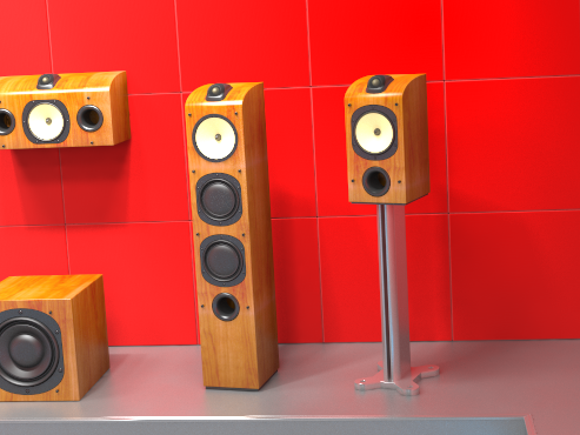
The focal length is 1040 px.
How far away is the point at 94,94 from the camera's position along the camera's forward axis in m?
3.79

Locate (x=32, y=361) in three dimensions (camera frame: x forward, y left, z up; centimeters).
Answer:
(359, 88, -49)

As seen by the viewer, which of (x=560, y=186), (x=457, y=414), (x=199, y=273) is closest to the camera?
(x=457, y=414)

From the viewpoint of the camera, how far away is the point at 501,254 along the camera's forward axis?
3.94 m

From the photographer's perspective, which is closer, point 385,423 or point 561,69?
point 385,423

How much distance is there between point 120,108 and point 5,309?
2.82 ft

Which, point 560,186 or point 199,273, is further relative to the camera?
point 560,186

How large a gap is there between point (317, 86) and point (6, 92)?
45.1 inches

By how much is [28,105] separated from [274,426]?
1.49m

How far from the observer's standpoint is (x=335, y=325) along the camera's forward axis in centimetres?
407

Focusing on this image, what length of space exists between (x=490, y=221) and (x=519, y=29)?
721 millimetres

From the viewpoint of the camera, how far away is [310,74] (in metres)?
3.91

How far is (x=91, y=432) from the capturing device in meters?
3.42

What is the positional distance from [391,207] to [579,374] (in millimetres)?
879

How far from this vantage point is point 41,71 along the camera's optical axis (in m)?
4.04

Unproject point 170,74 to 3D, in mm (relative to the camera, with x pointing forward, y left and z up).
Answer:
(3976, 458, 546)

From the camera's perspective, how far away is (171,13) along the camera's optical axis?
3.93 meters

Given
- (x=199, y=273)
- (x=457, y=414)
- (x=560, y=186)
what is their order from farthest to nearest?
(x=560, y=186)
(x=199, y=273)
(x=457, y=414)

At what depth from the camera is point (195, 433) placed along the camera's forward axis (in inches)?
133

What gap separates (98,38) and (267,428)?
164cm

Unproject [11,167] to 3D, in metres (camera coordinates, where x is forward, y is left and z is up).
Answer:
(4.13, 1.10, 0.20)

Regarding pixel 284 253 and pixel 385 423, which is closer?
pixel 385 423

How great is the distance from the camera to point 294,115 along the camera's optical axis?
12.9 ft
